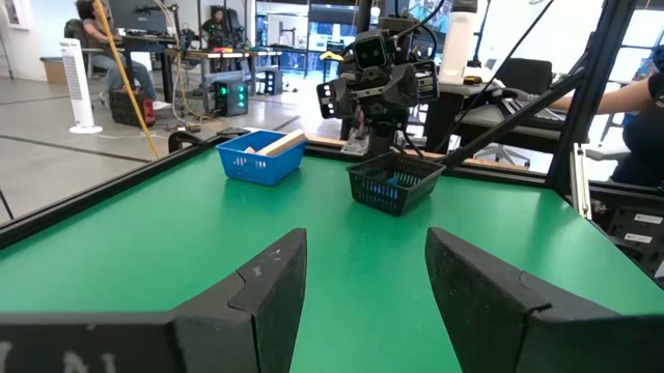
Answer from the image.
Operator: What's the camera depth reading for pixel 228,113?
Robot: 4.41 metres
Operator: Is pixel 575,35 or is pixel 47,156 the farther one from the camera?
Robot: pixel 575,35
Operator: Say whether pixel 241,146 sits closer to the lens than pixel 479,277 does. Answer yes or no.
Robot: no
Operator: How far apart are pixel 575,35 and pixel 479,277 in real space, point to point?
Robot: 4.71 metres
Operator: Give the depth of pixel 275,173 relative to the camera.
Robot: 0.57 metres
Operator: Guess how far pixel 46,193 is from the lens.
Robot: 2.13 metres
